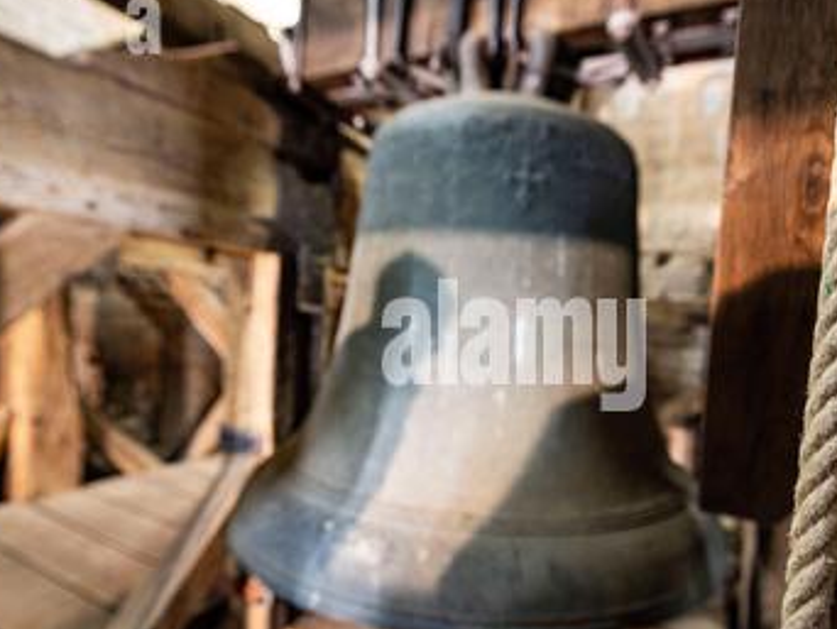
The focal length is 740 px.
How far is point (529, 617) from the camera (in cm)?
125.0
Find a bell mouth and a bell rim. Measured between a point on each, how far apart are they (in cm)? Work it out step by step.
Bell mouth: at (473, 571), depth ≈ 128.7 cm
Bell rim: at (478, 625), depth ≈ 124.6 cm
Gap in the image plane ≈ 8.1 cm
Depth gap = 128.7 − 124.6 = 4.1 cm
Distance = √(gap in the image plane² + depth gap²) = √(8.1² + 4.1²) = 9.1 cm
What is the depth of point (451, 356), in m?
1.469
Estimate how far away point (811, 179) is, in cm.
101.9
